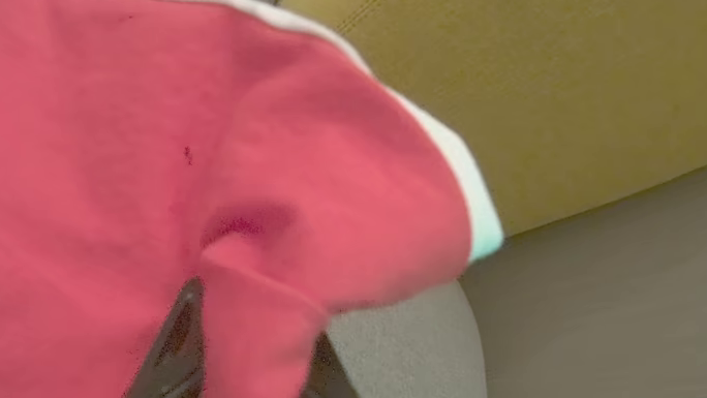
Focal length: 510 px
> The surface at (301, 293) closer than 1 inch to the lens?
No.
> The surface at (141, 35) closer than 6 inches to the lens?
Yes.
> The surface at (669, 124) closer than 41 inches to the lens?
Yes.
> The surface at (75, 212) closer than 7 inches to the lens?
Yes.
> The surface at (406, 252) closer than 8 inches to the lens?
Yes.
